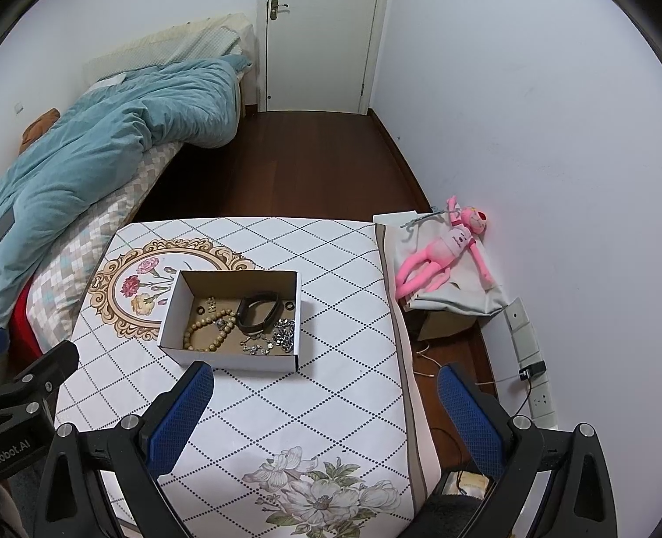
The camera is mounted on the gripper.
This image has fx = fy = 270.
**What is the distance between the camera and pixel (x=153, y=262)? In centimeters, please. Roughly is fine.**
43 cm from the camera.

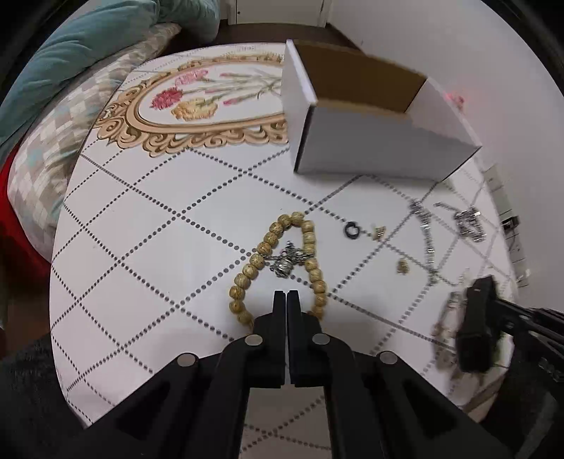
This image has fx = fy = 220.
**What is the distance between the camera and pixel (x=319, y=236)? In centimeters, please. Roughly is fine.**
16 cm from the camera.

